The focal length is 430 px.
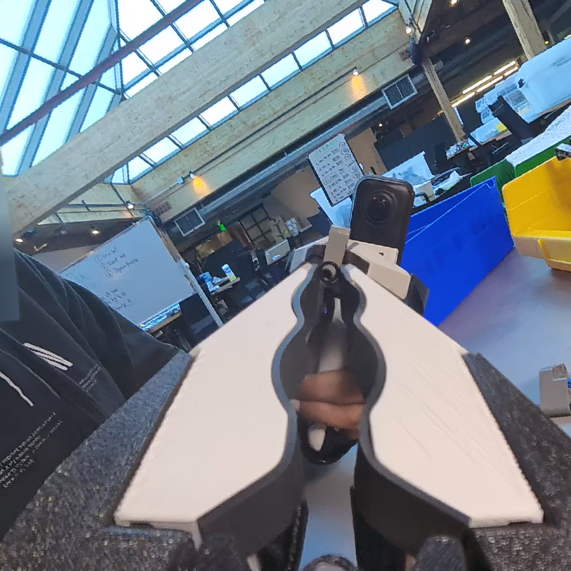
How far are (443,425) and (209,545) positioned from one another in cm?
4.3

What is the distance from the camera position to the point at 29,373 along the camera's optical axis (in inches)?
12.52

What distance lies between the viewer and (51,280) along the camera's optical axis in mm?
416

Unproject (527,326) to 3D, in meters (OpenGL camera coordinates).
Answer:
(0.211, -0.037, -0.349)

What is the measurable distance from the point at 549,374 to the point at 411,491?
0.23 m

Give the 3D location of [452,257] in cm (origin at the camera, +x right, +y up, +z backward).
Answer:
(20.2, 3.1, -49.4)

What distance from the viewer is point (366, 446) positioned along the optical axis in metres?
0.07

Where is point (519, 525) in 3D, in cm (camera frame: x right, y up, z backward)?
(3.4, -3.5, -5.7)

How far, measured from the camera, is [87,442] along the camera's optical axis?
0.08 meters

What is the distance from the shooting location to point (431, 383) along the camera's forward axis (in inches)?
3.28

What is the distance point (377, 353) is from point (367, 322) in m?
0.01

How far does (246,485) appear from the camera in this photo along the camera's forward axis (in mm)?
67

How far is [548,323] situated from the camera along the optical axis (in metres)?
0.33

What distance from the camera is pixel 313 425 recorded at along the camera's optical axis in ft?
0.89

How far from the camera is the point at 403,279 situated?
0.21m
